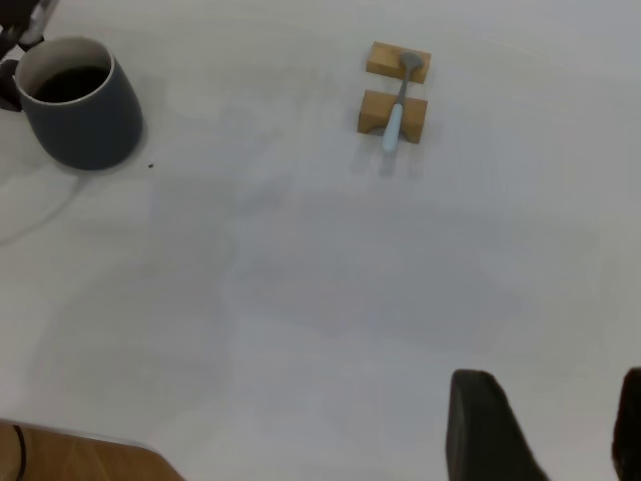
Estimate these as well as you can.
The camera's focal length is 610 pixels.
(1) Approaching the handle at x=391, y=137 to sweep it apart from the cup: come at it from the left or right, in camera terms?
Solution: left
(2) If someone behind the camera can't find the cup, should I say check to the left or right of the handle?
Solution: left
